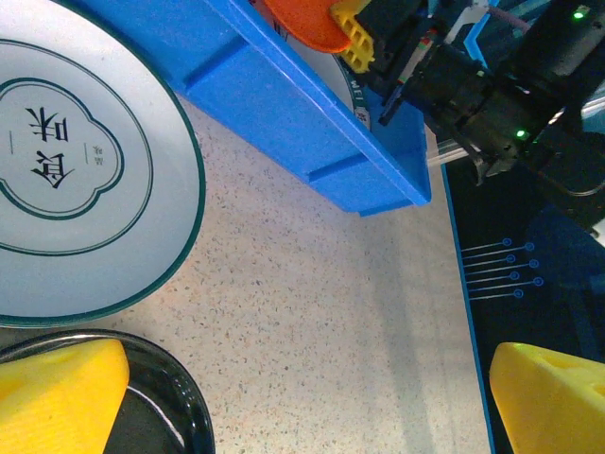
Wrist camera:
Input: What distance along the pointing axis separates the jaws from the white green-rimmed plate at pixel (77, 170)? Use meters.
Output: 0.129
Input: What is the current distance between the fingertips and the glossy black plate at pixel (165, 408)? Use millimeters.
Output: 150
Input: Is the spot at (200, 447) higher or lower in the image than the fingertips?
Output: lower
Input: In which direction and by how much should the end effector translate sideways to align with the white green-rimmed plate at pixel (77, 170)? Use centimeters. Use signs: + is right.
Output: -13.2
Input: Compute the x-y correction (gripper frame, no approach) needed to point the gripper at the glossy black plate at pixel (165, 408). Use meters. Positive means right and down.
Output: -0.078, 0.109
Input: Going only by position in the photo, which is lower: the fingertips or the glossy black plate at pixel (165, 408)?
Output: the glossy black plate at pixel (165, 408)
